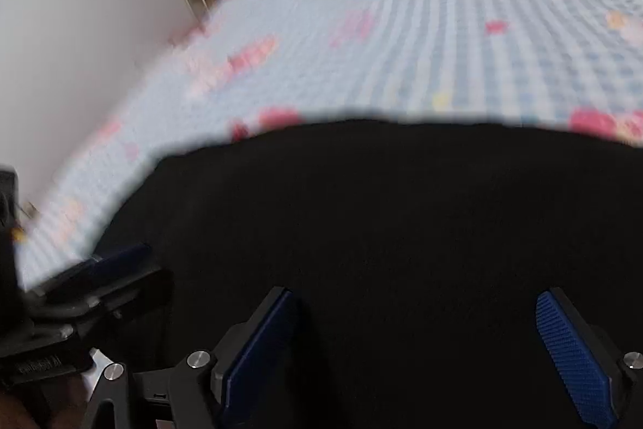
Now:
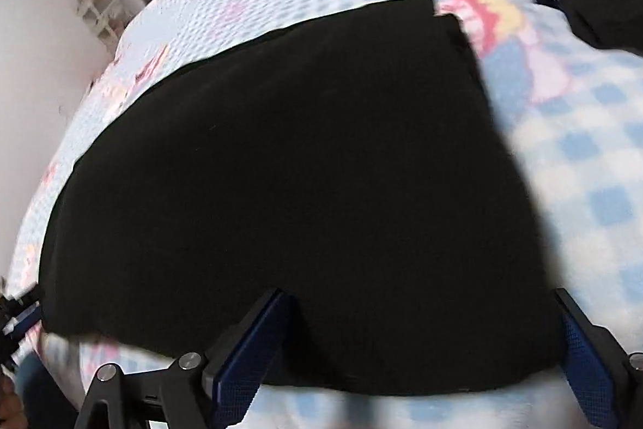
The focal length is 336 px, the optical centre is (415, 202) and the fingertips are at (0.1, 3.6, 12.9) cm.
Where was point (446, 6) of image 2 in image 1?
[631, 123]
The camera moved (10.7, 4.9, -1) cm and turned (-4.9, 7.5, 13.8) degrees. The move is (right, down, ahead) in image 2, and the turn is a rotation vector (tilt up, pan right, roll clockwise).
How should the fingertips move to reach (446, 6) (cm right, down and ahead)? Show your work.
Match in image 1: (631, 123)
Lens distortion: too large to triangulate
Depth by eye: about 25.0 cm
Right of the camera: about 2.7 cm
Down from the camera: about -16.7 cm
From the fingertips = (right, down, depth) - fingertips = (2.7, -16.7, 25.0) - (0.1, 3.6, 12.9) = (2.6, -20.3, 12.1) cm
Is that point where the fingertips would close? no
